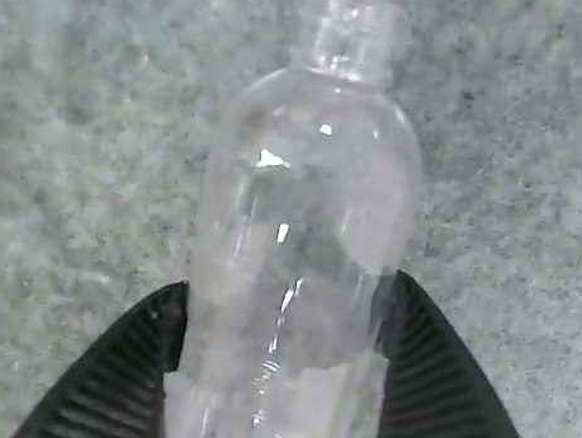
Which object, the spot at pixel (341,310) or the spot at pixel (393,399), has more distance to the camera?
The spot at pixel (341,310)
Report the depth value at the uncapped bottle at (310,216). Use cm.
Approximately 13.1 cm
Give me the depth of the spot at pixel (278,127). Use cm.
Approximately 12.5 cm
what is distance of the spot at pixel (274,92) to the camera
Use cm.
Approximately 12.5 cm
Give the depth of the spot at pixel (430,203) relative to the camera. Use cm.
Approximately 14.4 cm
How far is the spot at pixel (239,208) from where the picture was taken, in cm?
Approximately 13.1 cm
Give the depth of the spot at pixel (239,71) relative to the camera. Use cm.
Approximately 13.0 cm
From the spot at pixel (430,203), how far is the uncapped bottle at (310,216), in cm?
Approximately 3.3 cm
